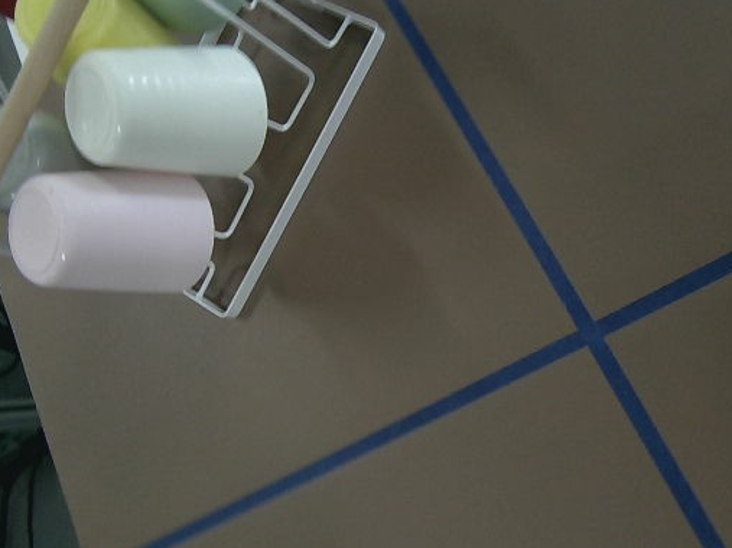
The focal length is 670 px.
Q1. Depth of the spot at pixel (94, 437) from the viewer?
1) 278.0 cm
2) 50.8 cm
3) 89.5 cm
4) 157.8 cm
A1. 2

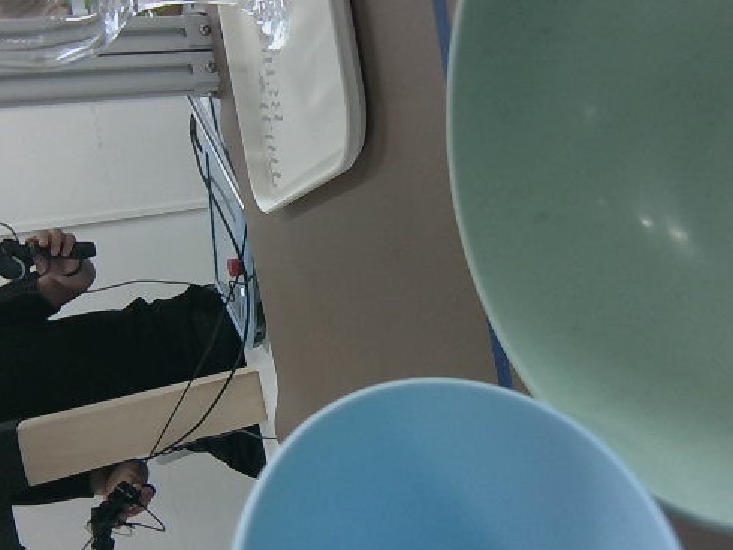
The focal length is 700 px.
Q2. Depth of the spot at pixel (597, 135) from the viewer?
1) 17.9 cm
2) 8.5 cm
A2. 1

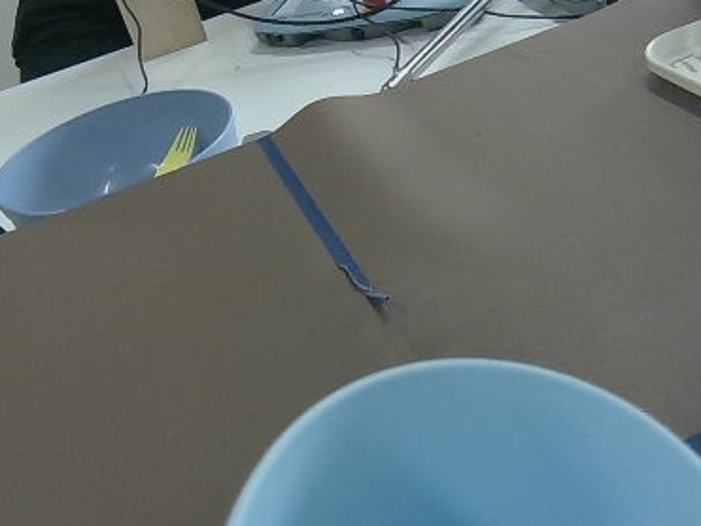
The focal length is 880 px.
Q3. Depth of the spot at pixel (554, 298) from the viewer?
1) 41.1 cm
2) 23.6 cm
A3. 1

